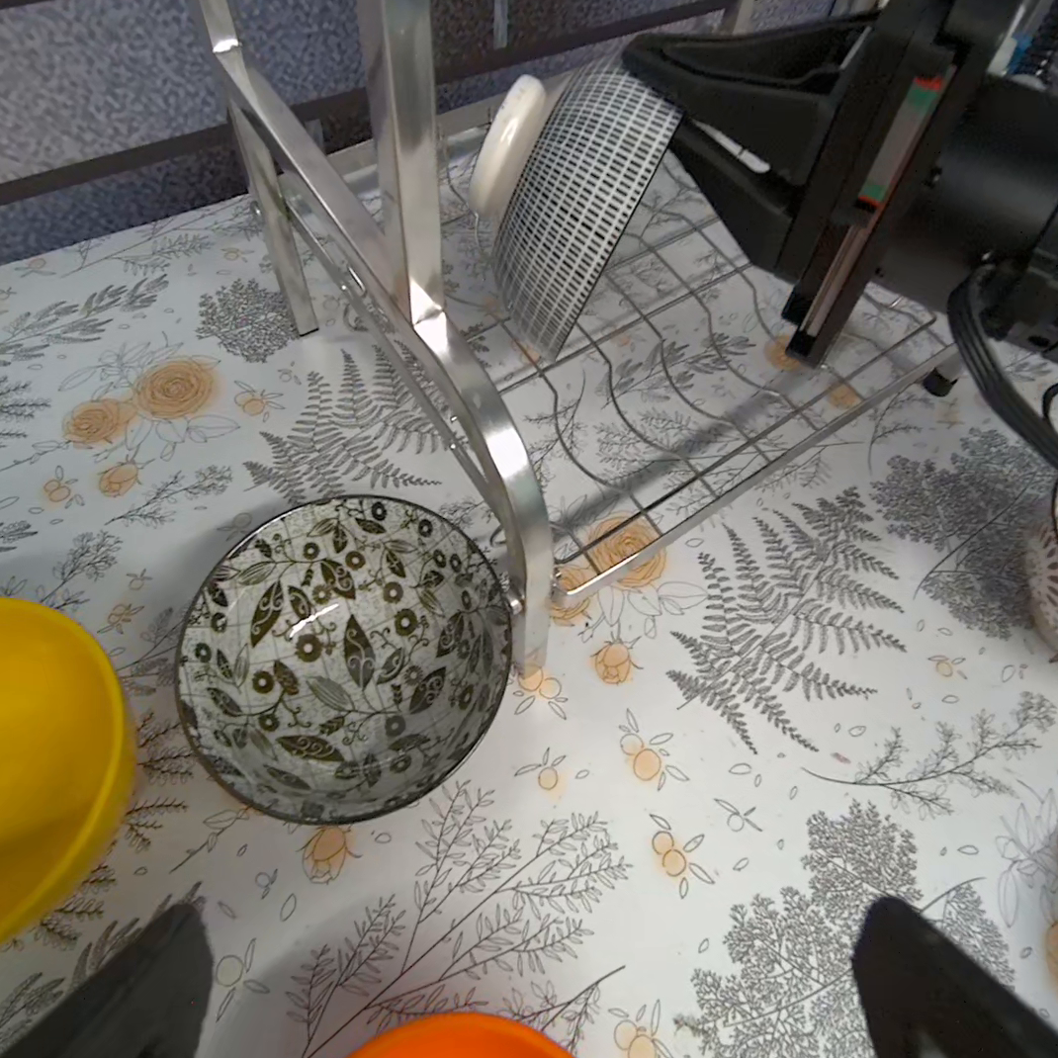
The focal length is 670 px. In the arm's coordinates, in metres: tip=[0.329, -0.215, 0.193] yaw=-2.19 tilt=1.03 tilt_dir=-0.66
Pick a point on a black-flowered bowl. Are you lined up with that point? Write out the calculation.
Black-flowered bowl: pixel (348, 620)
Where the gripper would land if lowered vertically: (491, 975)
Gap right in the picture ≈ -0.066 m
Gap up in the picture ≈ 0.125 m
Picture right, in the arm's axes = (cos(yaw), sin(yaw)) = (cos(-2.19), sin(-2.19)) = (-0.580, -0.814)
Picture up, in the arm's axes = (-sin(yaw), cos(yaw)) = (0.814, -0.580)
Move = gap right × picture right + gap up × picture up = -0.066 × (-0.580, -0.814) + 0.125 × (0.814, -0.580) = (0.140, -0.019) m
Target = tip + move = (0.329, -0.215) + (0.140, -0.019) = (0.469, -0.234) m
Length of the move = √(0.140² + (-0.019)²) = 0.141 m
Lined up (within 0.02 m)? 0.141 ≥ 0.02, so no
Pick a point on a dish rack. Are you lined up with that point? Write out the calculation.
Dish rack: pixel (664, 414)
Where the gripper would land if lowered vertically: (491, 975)
Gap right in the picture ≈ 0.093 m
Gap up in the picture ≈ 0.259 m
Picture right, in the arm's axes = (cos(yaw), sin(yaw)) = (cos(-2.19), sin(-2.19)) = (-0.580, -0.814)
Picture up, in the arm's axes = (-sin(yaw), cos(yaw)) = (0.814, -0.580)
Move = gap right × picture right + gap up × picture up = 0.093 × (-0.580, -0.814) + 0.259 × (0.814, -0.580) = (0.157, -0.226) m
Target = tip + move = (0.329, -0.215) + (0.157, -0.226) = (0.486, -0.441) m
Length of the move = √(0.157² + (-0.226)²) = 0.275 m
Lined up (within 0.02 m)? 0.275 ≥ 0.02, so no
